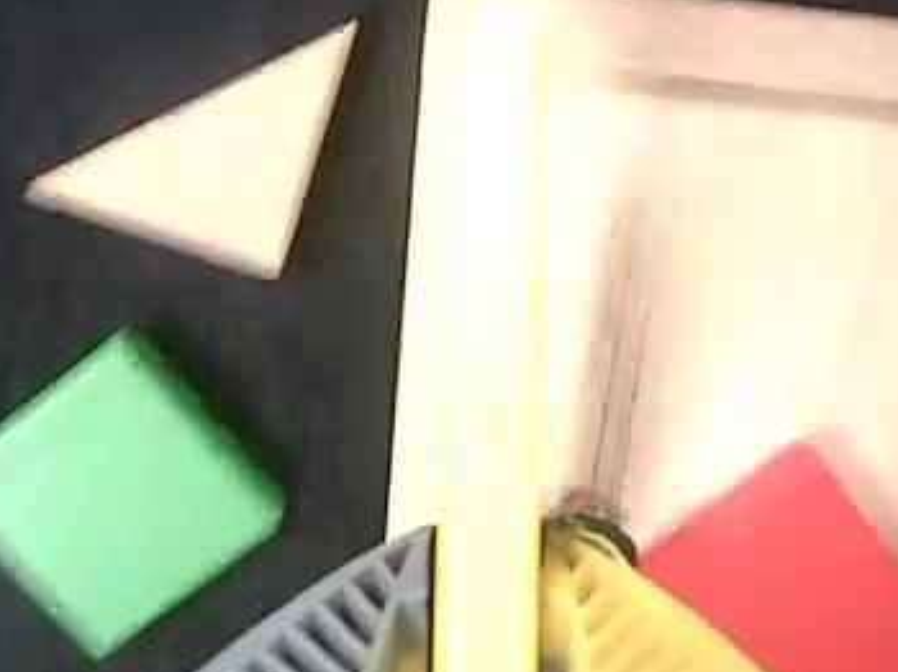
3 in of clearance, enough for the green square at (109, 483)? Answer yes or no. Yes.
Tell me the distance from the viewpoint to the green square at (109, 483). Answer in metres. Roughly 0.172 m.
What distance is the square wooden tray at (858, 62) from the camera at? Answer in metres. Roughly 0.161 m.
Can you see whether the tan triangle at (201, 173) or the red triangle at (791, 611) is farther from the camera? The red triangle.
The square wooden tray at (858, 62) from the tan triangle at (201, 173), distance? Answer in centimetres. Roughly 9.2 cm.
